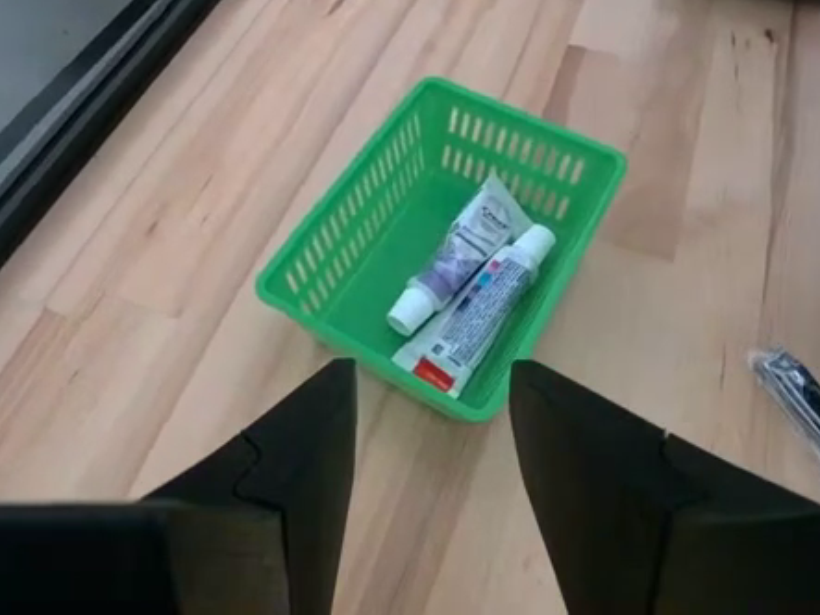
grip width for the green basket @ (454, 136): 11.4 centimetres
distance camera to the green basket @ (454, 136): 31.7 centimetres
